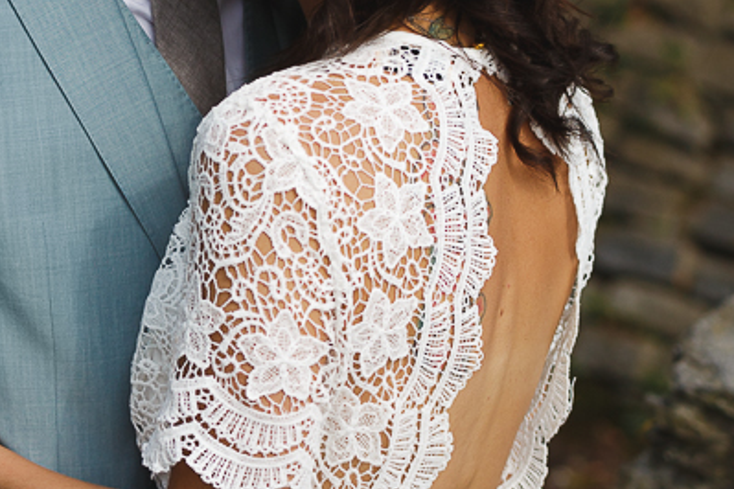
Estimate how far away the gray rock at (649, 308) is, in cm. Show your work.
Opposite edges: (592, 286), (694, 322)
Real size ≈ 35.6 cm
Apparent size = sqrt((694 - 592)^2 + (322 - 286)^2) = 108 px
Focal length ≈ 1630 px
Depth = focal length * real size / apparent size = 1630 * 35.6 / 108 = 537.3 cm
